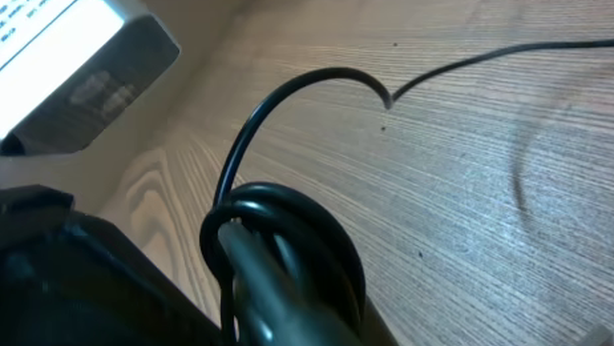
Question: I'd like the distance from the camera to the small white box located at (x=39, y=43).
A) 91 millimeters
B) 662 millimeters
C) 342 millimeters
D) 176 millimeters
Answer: A)

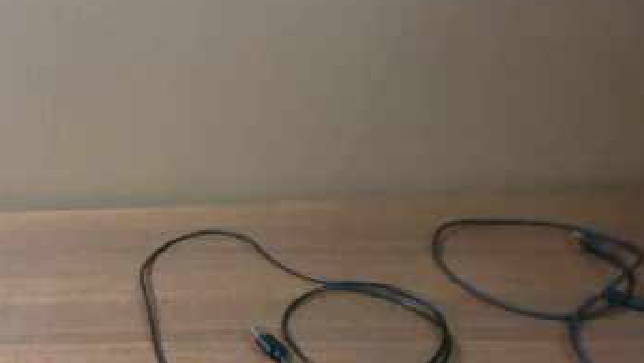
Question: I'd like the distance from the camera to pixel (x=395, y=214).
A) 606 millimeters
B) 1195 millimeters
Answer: A)

